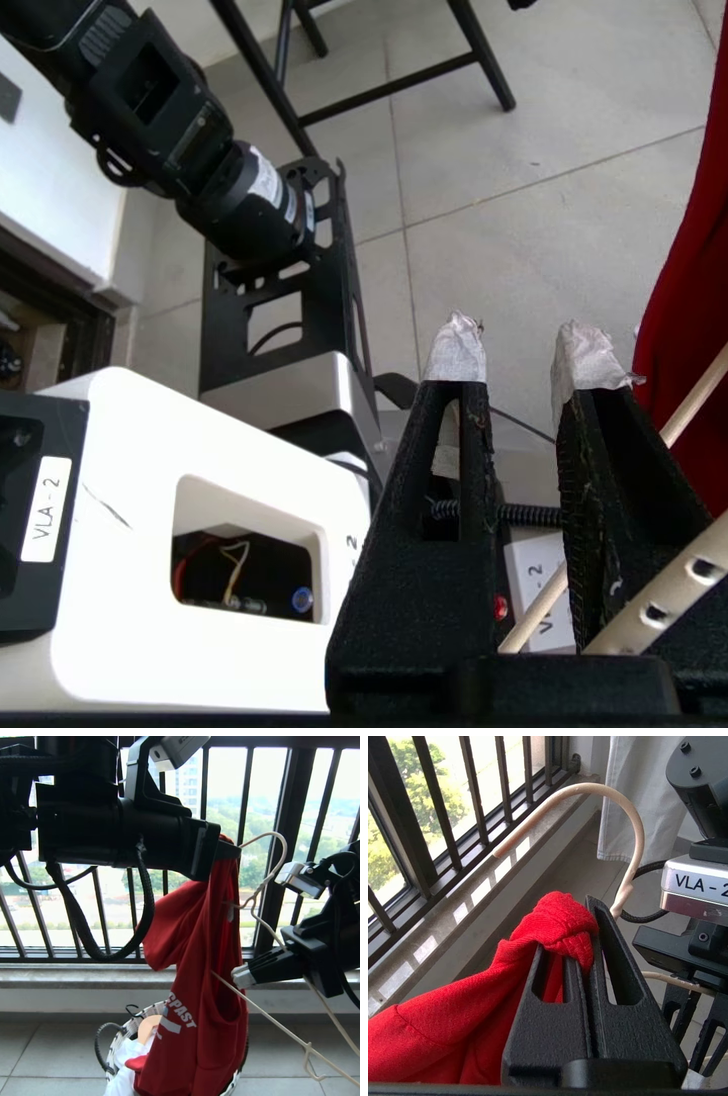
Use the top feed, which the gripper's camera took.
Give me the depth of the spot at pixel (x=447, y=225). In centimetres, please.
114.6 centimetres.
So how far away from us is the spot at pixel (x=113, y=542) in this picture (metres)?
0.277 metres.
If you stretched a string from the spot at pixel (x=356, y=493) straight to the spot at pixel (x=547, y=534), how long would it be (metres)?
0.225 metres.
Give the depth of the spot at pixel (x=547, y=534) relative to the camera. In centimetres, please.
59.6 centimetres.
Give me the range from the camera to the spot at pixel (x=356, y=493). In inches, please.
18.7 inches.
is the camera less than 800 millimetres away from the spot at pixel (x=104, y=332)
No.
